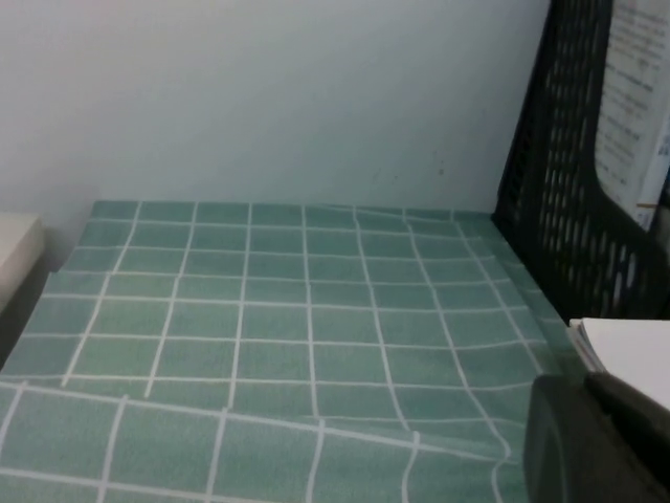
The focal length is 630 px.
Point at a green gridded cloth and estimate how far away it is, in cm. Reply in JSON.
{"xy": [215, 351], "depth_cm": 40.9}
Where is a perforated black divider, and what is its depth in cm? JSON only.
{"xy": [589, 257], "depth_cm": 45.2}
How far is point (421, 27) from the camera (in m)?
0.535
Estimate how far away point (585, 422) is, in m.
0.094
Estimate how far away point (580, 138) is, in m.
0.474
